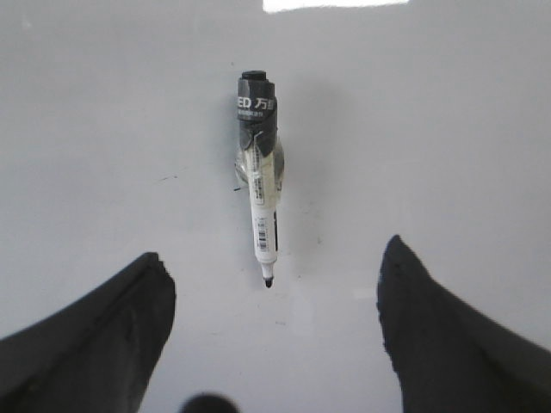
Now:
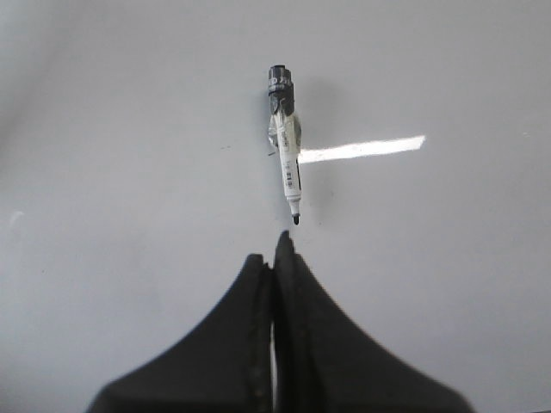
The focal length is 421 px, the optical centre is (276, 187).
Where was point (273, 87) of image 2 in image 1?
[245, 112]
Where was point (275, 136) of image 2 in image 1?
[245, 176]
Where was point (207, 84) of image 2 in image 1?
[137, 81]
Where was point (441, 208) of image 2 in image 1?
[457, 264]
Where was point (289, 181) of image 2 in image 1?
[262, 243]
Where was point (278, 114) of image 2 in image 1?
[251, 151]
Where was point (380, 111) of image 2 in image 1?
[403, 136]
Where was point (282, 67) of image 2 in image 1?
[262, 78]
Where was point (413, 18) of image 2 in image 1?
out of view
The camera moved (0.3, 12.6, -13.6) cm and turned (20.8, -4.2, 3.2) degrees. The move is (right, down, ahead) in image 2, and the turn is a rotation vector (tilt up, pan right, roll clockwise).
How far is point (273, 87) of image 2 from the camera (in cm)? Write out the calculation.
In image 1: (245, 112)
Lens distortion: small
Without the rotation = (245, 112) rotated by (-20.8, 4.2, -3.2) degrees = (276, 268)
Shift in y = 268 - 87 = 181 px
Pixels from centre = 268 - 187 = 81 px
Depth = (focal length × move down - pixels from centre × move ahead) / shift = (421 × 12.6 - 81 × (-13.6)) / 181 = (5304.6 - (-1101.6)) / 181 = 6406.2 / 181 = 35.4 cm
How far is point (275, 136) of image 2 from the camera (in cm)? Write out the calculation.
In image 1: (245, 176)
Lens distortion: small
Without the rotation = (245, 176) rotated by (-20.8, 4.2, -3.2) degrees = (279, 335)
Shift in y = 335 - 136 = 199 px
Pixels from centre = 335 - 187 = 148 px
Depth = (focal length × move down - pixels from centre × move ahead) / shift = (421 × 12.6 - 148 × (-13.6)) / 199 = (5304.6 - (-2012.8)) / 199 = 7317.4 / 199 = 36.8 cm
